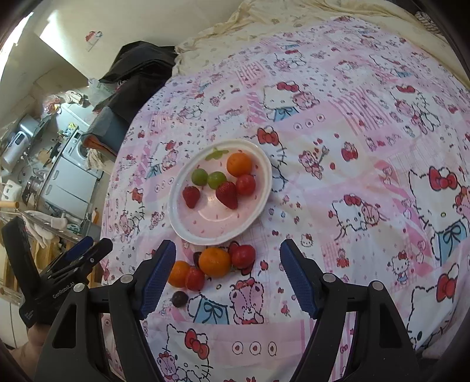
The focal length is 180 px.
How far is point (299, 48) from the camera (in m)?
0.383
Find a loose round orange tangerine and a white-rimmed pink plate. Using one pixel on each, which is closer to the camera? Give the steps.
Loose round orange tangerine: at (215, 262), depth ≈ 22.4 cm
White-rimmed pink plate: at (179, 223), depth ≈ 30.5 cm
Comparison: 22.4 < 30.5
Closer: loose round orange tangerine
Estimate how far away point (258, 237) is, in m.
0.241
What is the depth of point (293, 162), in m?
0.257
